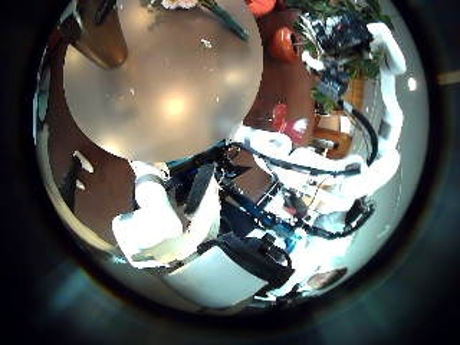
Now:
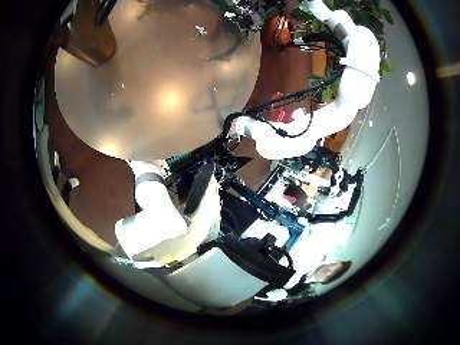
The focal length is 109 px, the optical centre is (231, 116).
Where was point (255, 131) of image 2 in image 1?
[255, 140]
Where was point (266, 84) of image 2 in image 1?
[268, 95]
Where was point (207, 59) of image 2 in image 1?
[212, 70]
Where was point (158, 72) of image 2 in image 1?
[166, 80]
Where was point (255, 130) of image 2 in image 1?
[255, 138]
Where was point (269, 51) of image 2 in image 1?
[271, 62]
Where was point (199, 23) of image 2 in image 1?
[205, 36]
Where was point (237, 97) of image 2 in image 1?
[239, 106]
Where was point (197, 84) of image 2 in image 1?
[202, 93]
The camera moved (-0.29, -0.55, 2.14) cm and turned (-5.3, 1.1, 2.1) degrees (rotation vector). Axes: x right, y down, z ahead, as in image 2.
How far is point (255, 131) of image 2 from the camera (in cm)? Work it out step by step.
Match in image 1: (255, 140)
Lens distortion: small
Corrected for the turn = (255, 140) rotated by (5.3, -1.1, -2.1) degrees = (253, 129)
Disparity in x = 253 - 255 = -2 px, too small to triangulate
Estimated depth ≈ 44.2 cm
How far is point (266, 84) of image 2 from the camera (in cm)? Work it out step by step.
Match in image 1: (268, 95)
Lens distortion: small
Corrected for the turn = (268, 95) rotated by (5.3, -1.1, -2.1) degrees = (266, 83)
Disparity in y = 83 - 84 = -1 px, too small to triangulate
Estimated depth ≈ 192.6 cm
